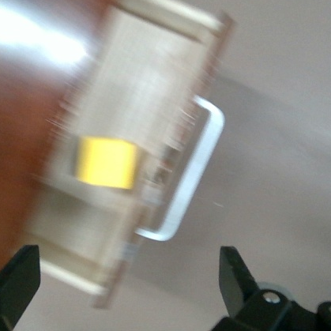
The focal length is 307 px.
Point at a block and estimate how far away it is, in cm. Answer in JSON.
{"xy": [106, 162], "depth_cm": 33.8}
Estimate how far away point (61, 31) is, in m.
0.290
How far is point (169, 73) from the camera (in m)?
0.363
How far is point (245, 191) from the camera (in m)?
0.480
